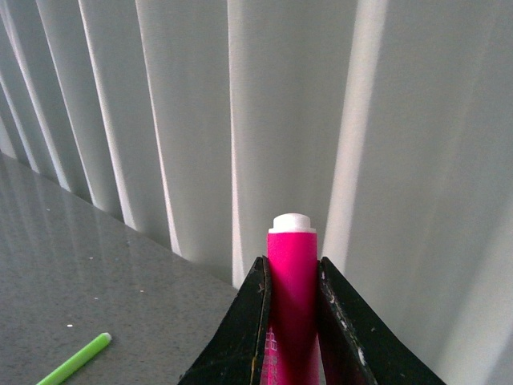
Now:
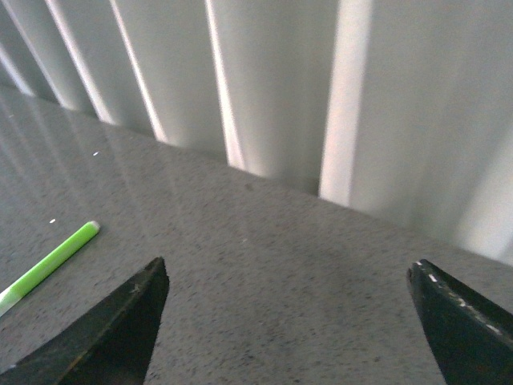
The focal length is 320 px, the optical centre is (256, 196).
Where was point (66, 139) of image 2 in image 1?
[92, 240]
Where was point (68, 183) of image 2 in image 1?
[88, 286]
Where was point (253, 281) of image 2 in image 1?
out of view
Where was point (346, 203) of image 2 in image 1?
hidden
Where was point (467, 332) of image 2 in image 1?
on the gripper
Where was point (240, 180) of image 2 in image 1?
hidden
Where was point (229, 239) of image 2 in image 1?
hidden
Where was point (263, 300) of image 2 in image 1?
out of view
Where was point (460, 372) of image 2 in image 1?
on the gripper
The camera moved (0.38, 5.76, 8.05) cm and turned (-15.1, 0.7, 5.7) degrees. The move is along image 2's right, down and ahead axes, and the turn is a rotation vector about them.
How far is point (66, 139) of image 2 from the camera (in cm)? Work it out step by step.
Match in image 1: (92, 240)
Lens distortion: small
Without the rotation = (92, 240) rotated by (15.1, -0.7, -5.7) degrees = (89, 172)
Parallax in y = 172 − 139 = 33 px
Pixels from centre = 172 − 196 = -24 px
Depth = (focal length × move down − pixels from centre × move ahead) ÷ parallax = (320 × 5.76 − (-24) × 8.05) ÷ 33 = (1843.2 − (-193.2)) ÷ 33 = 2036.4 ÷ 33 = 61.7 cm
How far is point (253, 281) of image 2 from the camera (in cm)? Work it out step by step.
Match in image 1: out of view, so can't triangulate
Depth by eye ≈ 32.9 cm
